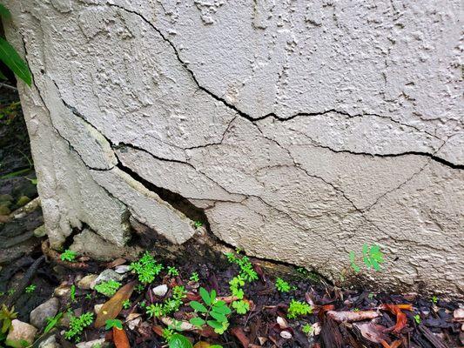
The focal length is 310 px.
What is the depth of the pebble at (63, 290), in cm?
45.0
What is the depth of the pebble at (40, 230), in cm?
53.6
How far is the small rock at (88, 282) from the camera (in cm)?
45.1
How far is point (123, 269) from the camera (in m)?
0.45
